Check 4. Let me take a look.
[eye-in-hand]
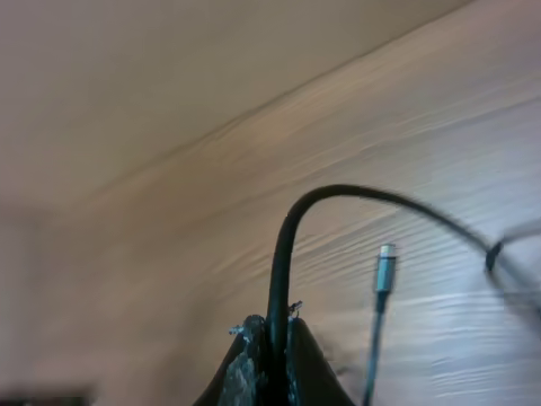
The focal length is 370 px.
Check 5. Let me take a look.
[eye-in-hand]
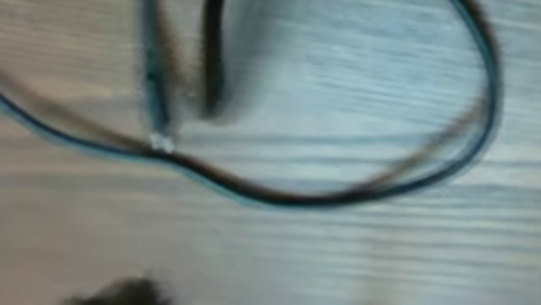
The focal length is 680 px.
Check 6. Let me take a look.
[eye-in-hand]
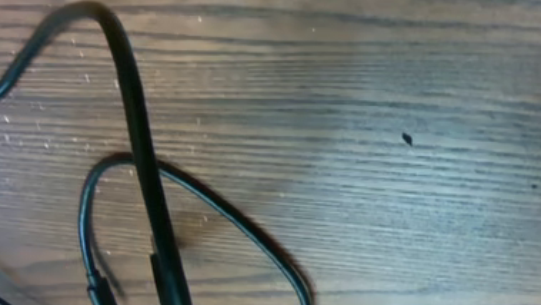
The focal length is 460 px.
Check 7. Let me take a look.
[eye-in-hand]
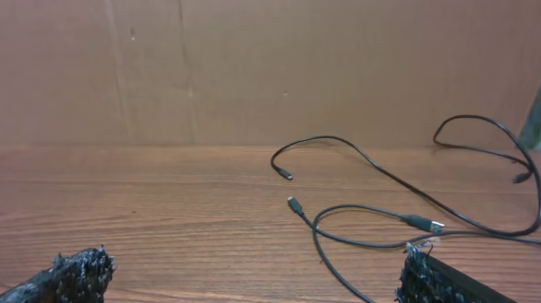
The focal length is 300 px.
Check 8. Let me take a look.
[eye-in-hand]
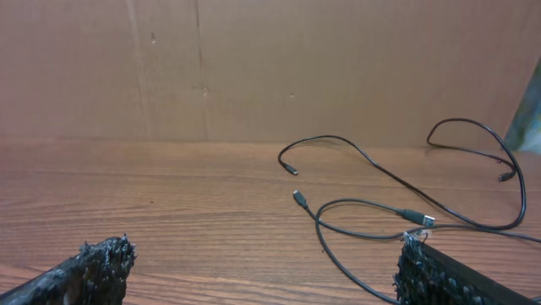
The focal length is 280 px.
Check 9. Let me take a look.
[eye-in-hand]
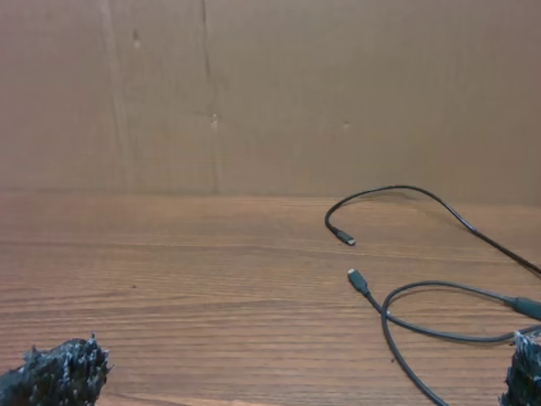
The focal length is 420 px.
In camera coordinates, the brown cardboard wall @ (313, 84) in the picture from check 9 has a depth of 57.4 cm.
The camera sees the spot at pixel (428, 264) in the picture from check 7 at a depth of 8.5 cm.
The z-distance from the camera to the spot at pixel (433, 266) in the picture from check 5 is 28.0 cm.
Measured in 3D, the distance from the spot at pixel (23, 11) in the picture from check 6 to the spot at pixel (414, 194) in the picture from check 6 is 16.5 cm.
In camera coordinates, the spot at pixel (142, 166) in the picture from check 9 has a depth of 66.3 cm.
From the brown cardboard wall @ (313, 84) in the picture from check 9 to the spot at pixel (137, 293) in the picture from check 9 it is 35.2 cm.
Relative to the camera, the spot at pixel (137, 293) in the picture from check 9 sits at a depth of 43.1 cm.
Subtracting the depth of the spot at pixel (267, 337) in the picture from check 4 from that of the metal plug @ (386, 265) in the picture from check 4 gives 40.5 cm.
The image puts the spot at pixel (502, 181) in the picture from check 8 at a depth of 48.5 cm.
